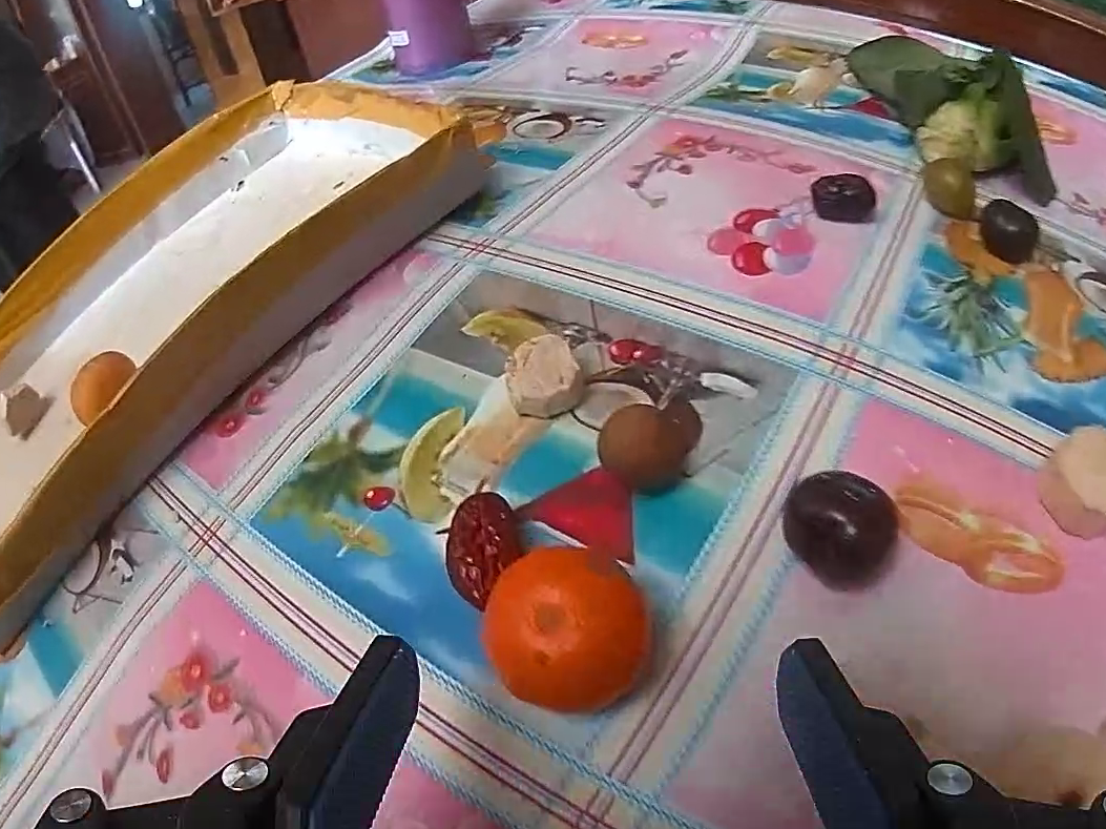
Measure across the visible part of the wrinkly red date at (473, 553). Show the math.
True size ≈ 2.4 cm
Edge pixels: (451, 585), (509, 504)
Apparent size = √((509 - 451)² + (585 - 504)²) = 100 px
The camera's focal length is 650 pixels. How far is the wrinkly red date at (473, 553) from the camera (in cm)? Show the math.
Depth = focal length · true size / apparent size = 650 · 2.4 / 100 = 15.6 cm
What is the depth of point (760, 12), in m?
0.366
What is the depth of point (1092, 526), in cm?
13.8
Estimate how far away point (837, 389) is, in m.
0.183
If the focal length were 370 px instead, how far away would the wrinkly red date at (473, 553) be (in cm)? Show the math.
Depth = focal length · true size / apparent size = 370 · 2.4 / 100 = 8.9 cm
